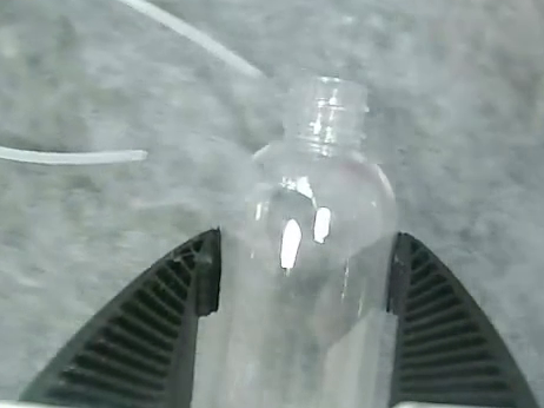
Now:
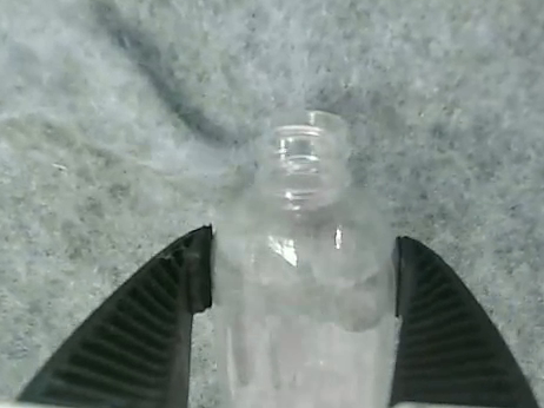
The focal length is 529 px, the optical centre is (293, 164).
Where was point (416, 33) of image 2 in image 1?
[465, 160]
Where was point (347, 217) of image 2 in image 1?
hidden
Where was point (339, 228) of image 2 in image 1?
hidden
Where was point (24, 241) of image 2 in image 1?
hidden
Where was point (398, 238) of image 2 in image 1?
on the gripper
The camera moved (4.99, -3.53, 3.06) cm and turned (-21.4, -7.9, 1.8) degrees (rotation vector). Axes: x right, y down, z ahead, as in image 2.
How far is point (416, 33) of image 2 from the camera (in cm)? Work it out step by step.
Same point in image 1: (465, 160)
Lens distortion: small
Without the rotation = (465, 160) rotated by (21.4, 7.9, -1.8) degrees = (565, -63)
Parallax in x = 565 - 416 = 149 px
Pixels from centre = 565 - 293 = 272 px
Depth = (focal length · move right - pixels from centre · move ahead) / parallax = (529 · 4.99 - 272 · 3.06) / 149 = (2639.71 - 832.32) / 149 = 1807.39 / 149 = 12.1 cm
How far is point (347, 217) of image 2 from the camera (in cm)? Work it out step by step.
Same point in image 1: hidden, so can't triangulate
Depth by eye ≈ 13.2 cm
